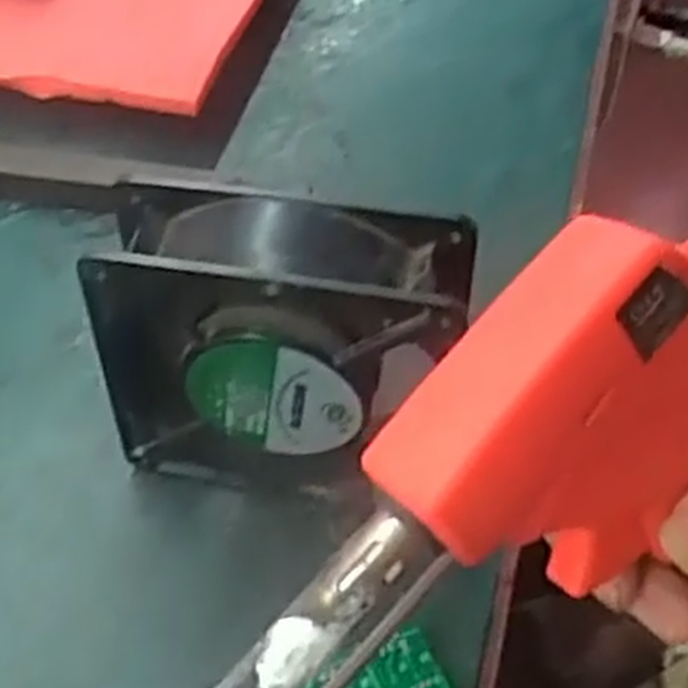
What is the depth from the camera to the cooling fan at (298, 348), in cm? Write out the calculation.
Edge pixels: (80, 286), (472, 286)
Physical size across the view ≈ 13.4 cm
Size in the image = 472 − 80 = 392 px
Focal length ≈ 1040 px
Depth = focal length × physical size / size in the image = 1040 × 13.4 / 392 = 35.6 cm
